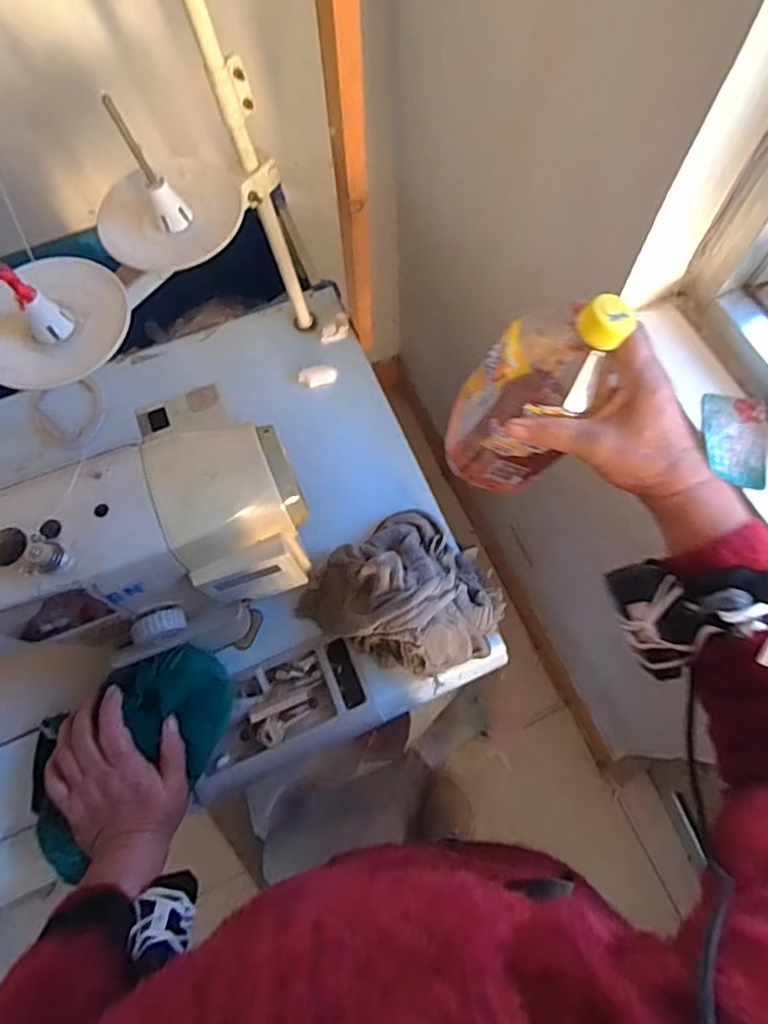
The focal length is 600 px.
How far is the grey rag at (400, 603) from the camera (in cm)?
60.0
